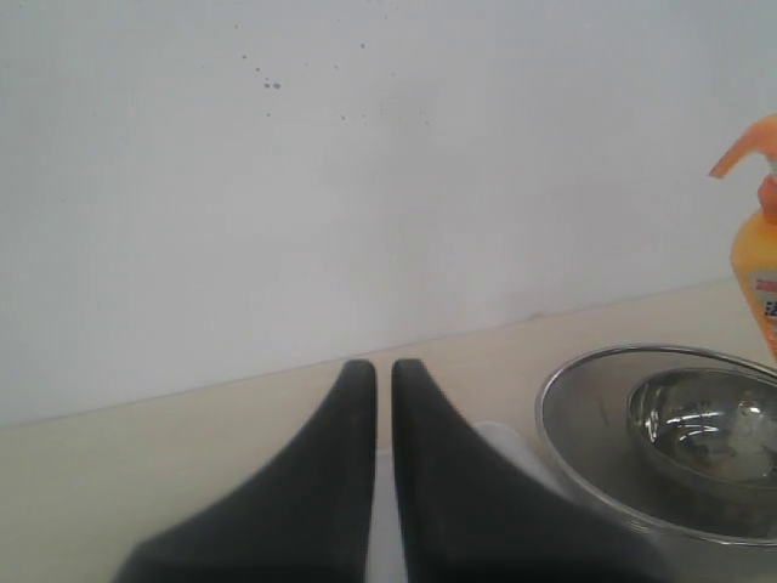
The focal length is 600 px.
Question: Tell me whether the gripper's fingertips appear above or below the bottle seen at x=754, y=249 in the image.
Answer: below

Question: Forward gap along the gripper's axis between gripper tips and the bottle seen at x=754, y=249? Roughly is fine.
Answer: 12 inches

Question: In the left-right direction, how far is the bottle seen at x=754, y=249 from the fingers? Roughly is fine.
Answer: 10 inches right

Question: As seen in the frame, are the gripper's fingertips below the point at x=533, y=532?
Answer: no

